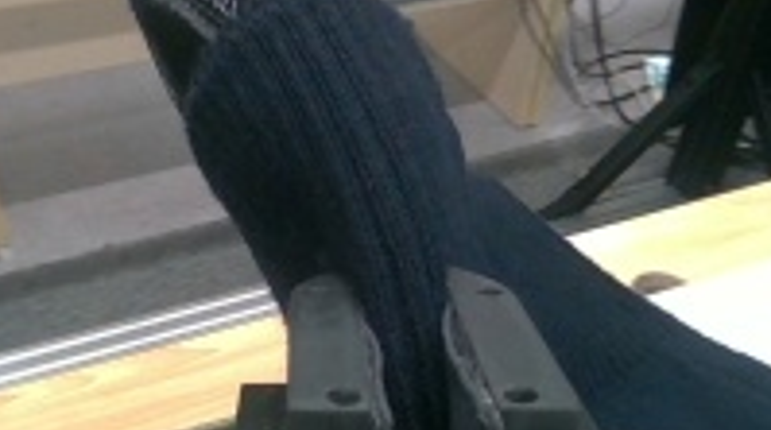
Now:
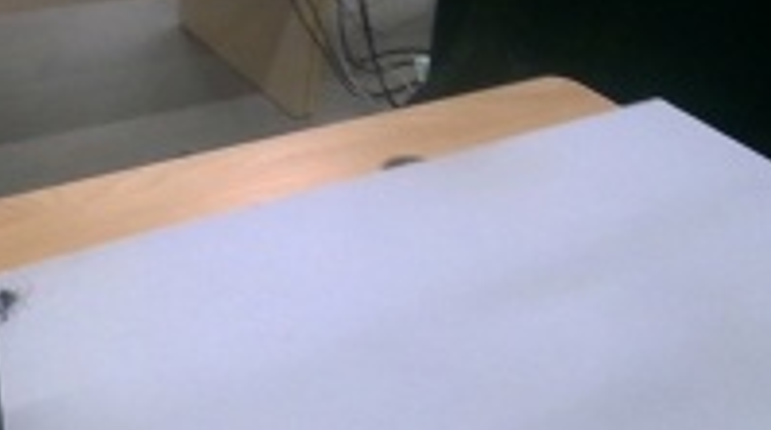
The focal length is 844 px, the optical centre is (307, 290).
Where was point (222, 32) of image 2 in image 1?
[449, 37]
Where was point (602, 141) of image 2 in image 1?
out of view
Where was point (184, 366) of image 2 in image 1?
out of view
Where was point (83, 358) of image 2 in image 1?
out of view
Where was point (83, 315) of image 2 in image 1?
out of view
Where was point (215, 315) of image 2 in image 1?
out of view
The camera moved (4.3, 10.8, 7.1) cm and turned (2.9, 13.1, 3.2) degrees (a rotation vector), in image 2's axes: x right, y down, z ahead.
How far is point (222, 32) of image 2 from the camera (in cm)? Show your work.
Match in image 1: (449, 37)
Lens distortion: small
Without the rotation = (449, 37) rotated by (-2.9, -13.1, -3.2) degrees = (241, 83)
Parallax in y = 83 - 32 = 51 px
Pixels from centre = 83 - 290 = -207 px
Depth = (focal length * move down - pixels from centre * move ahead) / parallax = (844 * 10.8 - (-207) * 7.1) / 51 = (9115.2 - (-1469.7)) / 51 = 10584.9 / 51 = 207.5 cm
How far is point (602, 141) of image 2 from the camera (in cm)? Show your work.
Match in image 1: out of view, so can't triangulate
Depth ~ 63.0 cm
